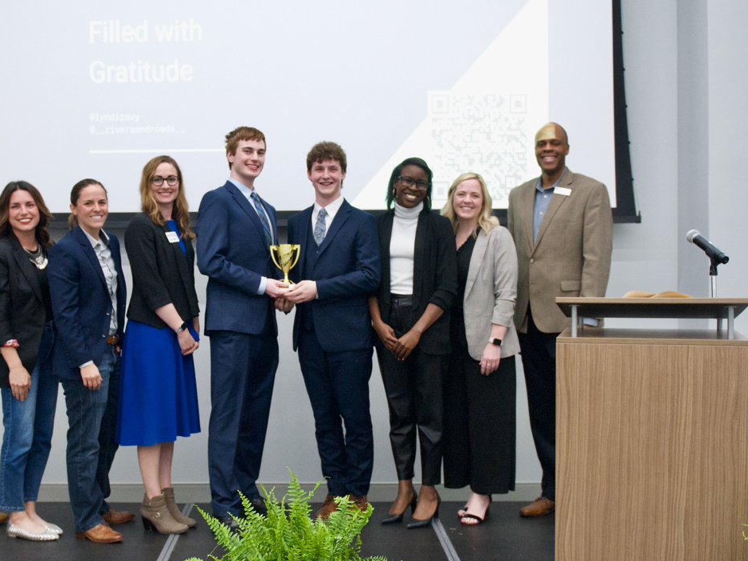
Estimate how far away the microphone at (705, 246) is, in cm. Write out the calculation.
Edge pixels: (688, 231), (726, 264)
Actual size across the line of sight ≈ 16.6 cm
Apparent size = sqrt((726 - 688)^2 + (264 - 231)^2) = 50 px
Focal length ≈ 780 px
Depth = focal length * actual size / apparent size = 780 * 16.6 / 50 = 259.0 cm
